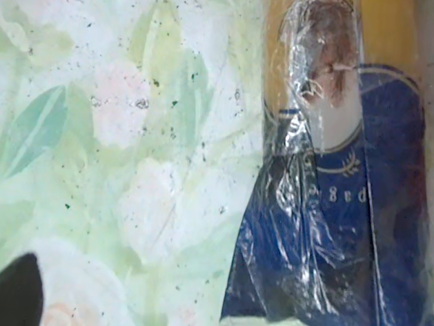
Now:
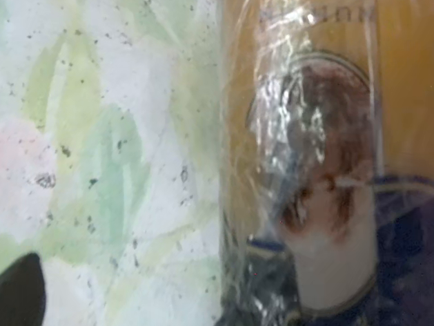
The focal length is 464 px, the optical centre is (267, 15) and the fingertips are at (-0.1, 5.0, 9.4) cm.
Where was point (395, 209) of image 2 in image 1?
[372, 84]
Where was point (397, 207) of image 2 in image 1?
[373, 83]
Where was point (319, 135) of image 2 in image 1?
[323, 38]
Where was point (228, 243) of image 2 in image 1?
[267, 121]
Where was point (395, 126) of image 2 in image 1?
[370, 33]
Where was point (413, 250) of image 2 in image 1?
[385, 112]
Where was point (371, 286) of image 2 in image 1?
[357, 133]
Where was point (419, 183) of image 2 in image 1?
[387, 69]
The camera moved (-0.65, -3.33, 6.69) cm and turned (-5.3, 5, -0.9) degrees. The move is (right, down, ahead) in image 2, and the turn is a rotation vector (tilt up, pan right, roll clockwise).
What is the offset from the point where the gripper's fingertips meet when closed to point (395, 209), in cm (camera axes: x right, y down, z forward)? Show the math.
In image 1: (372, 84)
Lens distortion: small
Without the rotation = (372, 84) rotated by (5.3, -5, 0.9) degrees = (329, 41)
Parallax in y = 41 - 209 = -168 px
Pixels from centre = 41 - 15 = 26 px
Depth = (focal length × move down - pixels from centre × move ahead) / parallax = (464 × (-3.33) - 26 × 6.69) / (-168) = (-1545.12 - 173.94) / (-168) = -1719.06 / (-168) = 10.2 cm
Right of the camera ≈ 2.8 cm
Down from the camera ≈ 4.0 cm
From the fingertips = (right, down, depth) - fingertips = (2.8, 4.0, 10.2) - (-0.1, 5.0, 9.4) = (2.9, -1.0, 0.8) cm
Would closing now pinch that exact spot? maybe
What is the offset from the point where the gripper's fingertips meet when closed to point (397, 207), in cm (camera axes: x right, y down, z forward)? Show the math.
In image 1: (373, 83)
Lens distortion: small
Without the rotation = (373, 83) rotated by (5.3, -5, 0.9) degrees = (330, 40)
Parallax in y = 40 - 207 = -167 px
Pixels from centre = 40 - 15 = 25 px
Depth = (focal length × move down - pixels from centre × move ahead) / parallax = (464 × (-3.33) - 25 × 6.69) / (-167) = (-1545.12 - 167.25) / (-167) = -1712.37 / (-167) = 10.3 cm
Right of the camera ≈ 2.9 cm
Down from the camera ≈ 4.0 cm
From the fingertips = (right, down, depth) - fingertips = (2.9, 4.0, 10.3) - (-0.1, 5.0, 9.4) = (3.0, -1.0, 0.9) cm
Would closing now pinch that exact spot? maybe
